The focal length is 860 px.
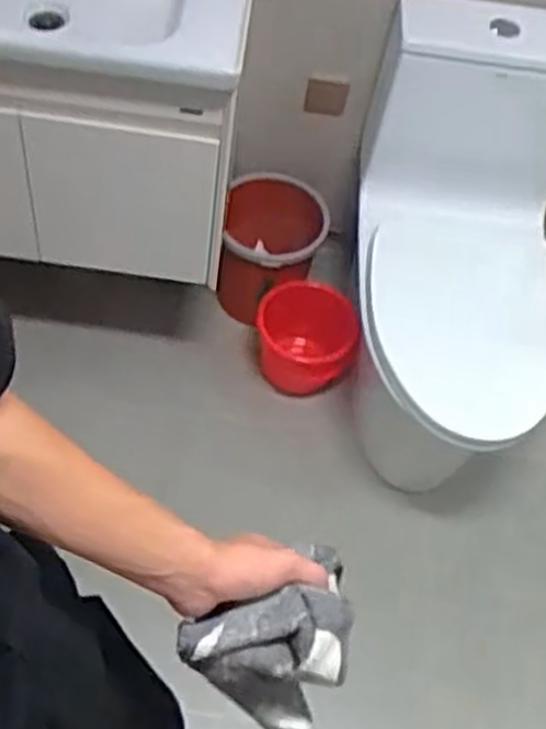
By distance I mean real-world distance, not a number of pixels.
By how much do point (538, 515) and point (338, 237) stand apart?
2.533 feet

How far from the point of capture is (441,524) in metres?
1.841

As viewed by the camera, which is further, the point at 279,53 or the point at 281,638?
the point at 279,53

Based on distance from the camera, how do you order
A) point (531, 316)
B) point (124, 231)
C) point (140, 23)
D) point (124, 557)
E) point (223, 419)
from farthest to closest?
point (223, 419), point (531, 316), point (124, 231), point (140, 23), point (124, 557)

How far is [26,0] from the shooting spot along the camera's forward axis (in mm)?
1428

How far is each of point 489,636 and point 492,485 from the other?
1.049 ft

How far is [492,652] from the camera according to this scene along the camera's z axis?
1.666m

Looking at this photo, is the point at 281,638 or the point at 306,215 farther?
the point at 306,215

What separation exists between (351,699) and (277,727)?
100.9 centimetres

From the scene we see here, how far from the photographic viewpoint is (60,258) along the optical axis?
5.256 feet

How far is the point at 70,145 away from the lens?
4.554ft

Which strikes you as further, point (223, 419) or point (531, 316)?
point (223, 419)

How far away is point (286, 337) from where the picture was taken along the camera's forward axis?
1920 millimetres

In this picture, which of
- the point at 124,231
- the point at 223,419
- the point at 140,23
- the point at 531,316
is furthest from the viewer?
the point at 223,419

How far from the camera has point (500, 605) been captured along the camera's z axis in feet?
5.631

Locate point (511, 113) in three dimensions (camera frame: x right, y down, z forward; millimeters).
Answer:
(452, -477, 1621)

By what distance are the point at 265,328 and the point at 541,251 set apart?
0.601m

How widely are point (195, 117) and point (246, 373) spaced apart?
0.803 meters

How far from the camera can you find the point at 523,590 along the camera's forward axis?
5.659ft

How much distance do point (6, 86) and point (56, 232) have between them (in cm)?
33.5

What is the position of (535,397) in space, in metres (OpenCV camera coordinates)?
(0.539, 0.066, 1.792)

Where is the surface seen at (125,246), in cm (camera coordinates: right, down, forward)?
(-27.5, -22.1, 158.9)

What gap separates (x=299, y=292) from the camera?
6.173ft
